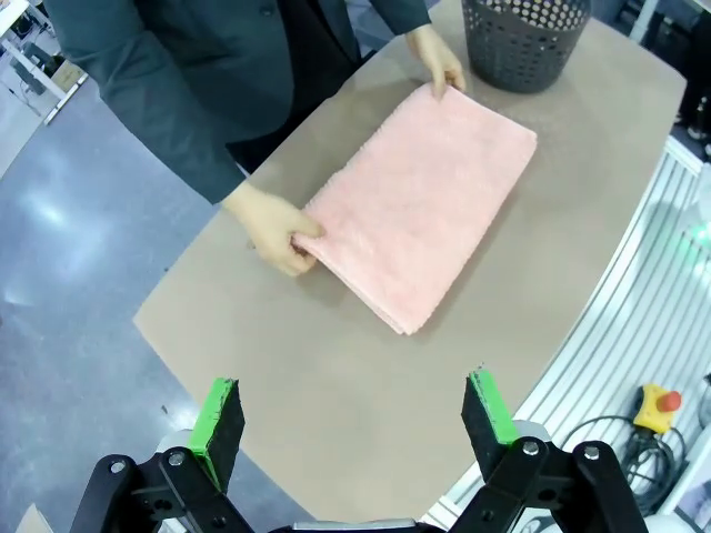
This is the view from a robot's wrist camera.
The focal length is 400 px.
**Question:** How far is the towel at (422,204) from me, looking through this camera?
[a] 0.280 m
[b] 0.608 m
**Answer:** b

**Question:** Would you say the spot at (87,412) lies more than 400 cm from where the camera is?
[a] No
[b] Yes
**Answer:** a

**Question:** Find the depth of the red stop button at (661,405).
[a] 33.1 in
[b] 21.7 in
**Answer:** b

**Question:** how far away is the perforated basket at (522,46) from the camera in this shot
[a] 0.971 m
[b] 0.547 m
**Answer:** b

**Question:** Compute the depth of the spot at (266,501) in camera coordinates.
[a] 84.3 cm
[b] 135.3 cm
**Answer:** b

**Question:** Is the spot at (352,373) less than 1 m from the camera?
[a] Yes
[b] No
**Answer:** a

